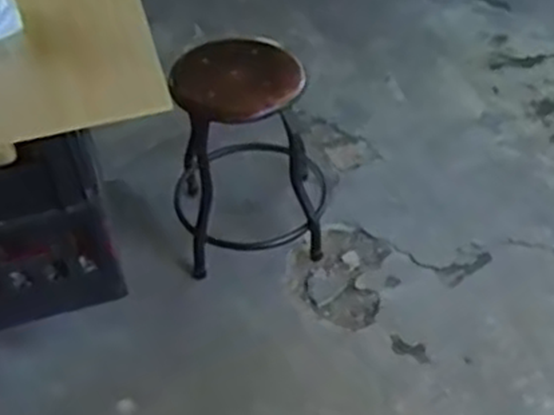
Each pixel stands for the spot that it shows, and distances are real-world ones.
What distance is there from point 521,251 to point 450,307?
0.627 feet

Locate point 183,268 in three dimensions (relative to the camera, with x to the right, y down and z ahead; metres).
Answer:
(-0.180, 0.119, 1.586)

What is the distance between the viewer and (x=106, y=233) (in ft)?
4.911

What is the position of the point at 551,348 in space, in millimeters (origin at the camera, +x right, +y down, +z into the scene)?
(504, 258, 1463)

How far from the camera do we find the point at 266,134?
1.840 meters

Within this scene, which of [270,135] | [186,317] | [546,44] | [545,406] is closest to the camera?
[545,406]

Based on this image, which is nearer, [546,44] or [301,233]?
[301,233]

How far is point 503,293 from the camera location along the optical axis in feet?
5.097

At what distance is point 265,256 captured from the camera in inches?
62.65

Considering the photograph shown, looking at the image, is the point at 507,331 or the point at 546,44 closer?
the point at 507,331

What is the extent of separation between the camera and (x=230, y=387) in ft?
4.853

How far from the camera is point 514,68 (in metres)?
2.075

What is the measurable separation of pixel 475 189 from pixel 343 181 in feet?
0.922

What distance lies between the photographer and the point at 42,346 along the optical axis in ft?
5.035

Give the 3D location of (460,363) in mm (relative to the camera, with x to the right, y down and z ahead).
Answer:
(340, 288, 1481)

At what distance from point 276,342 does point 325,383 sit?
0.426 feet

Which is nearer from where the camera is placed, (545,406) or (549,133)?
(545,406)

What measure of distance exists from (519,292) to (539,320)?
0.227ft

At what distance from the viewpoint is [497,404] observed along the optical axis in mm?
1420

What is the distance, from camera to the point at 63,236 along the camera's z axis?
1.471m

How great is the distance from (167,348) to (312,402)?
0.289 m

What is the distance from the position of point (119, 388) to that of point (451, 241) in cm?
70.5

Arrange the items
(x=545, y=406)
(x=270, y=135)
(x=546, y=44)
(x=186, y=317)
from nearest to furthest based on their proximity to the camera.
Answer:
(x=545, y=406) < (x=186, y=317) < (x=270, y=135) < (x=546, y=44)
